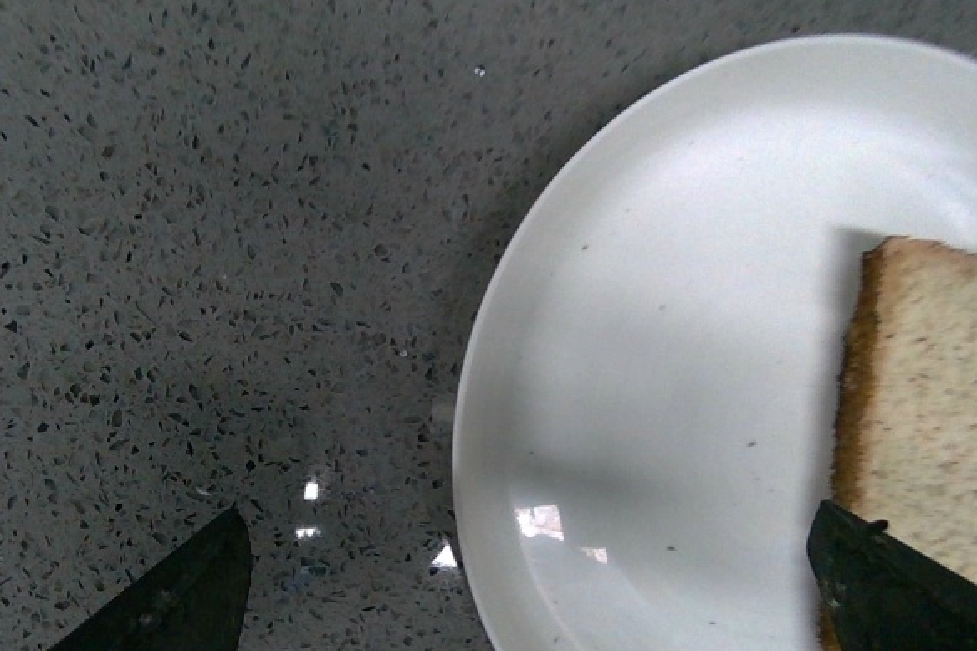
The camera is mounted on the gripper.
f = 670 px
How far is the bread at (927, 449) in front of your fingers, counting only the direction they point? Give it in centimetres. Tell me briefly.
5.0 centimeters or so.
Which way is the bread at (927, 449) from the gripper, left or right? Tell me briefly.
Should be right.
Advance the TCP 4 centimeters along its approach direction: would it remain short of the plate at (659, 415)?
Yep
Is the plate at (659, 415) left or right of the gripper, and by how much? Give it in centimetres. Tell me briefly.
Probably 3.8 centimeters right.
